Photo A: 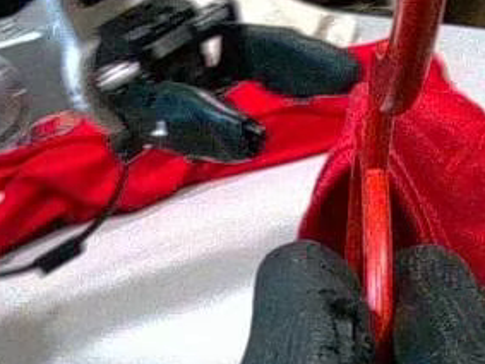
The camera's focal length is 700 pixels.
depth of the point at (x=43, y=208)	24.9 in
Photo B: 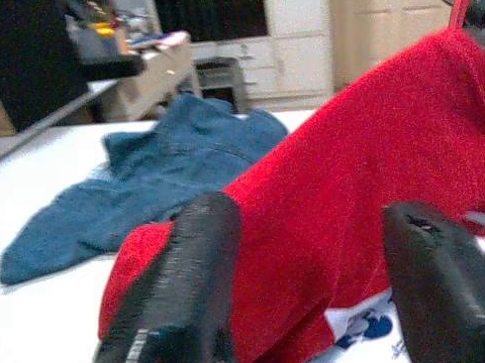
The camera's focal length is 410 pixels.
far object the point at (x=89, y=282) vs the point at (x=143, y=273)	The point at (x=89, y=282)
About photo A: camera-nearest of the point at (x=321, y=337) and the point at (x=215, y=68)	The point at (x=321, y=337)
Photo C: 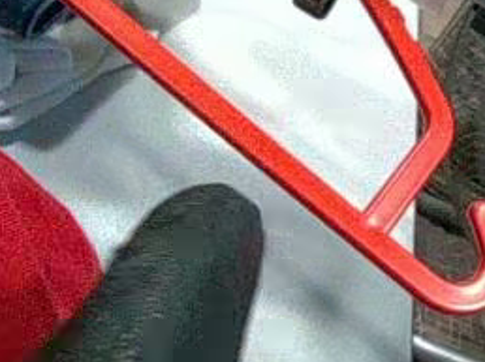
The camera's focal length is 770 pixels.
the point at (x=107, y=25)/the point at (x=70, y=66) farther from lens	The point at (x=70, y=66)
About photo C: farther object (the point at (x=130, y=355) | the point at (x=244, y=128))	The point at (x=244, y=128)
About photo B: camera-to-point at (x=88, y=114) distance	40.9 in
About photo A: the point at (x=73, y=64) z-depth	12.2 in
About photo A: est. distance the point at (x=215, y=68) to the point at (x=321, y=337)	10.0 in
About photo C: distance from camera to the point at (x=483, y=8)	7.9 in
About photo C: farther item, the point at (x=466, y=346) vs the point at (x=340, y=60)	The point at (x=466, y=346)
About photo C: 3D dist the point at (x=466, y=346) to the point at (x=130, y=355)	29.7 in
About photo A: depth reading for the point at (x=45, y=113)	14.7 in
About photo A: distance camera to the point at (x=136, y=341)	18.5 in
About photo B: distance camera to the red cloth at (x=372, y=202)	6.1 in
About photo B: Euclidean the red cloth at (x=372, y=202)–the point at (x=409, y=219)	2.9 in
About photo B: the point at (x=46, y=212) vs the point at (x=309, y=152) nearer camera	The point at (x=309, y=152)
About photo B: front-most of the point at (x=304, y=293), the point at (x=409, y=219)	The point at (x=409, y=219)
